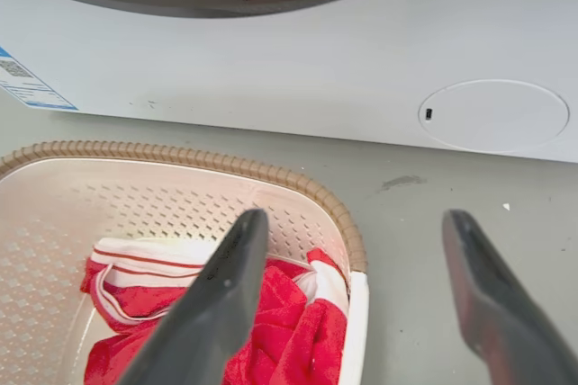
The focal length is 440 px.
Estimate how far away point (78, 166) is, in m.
0.341
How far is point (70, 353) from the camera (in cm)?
40.3
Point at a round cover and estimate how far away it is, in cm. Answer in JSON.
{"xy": [493, 114], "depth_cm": 36.8}
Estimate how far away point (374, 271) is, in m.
0.414
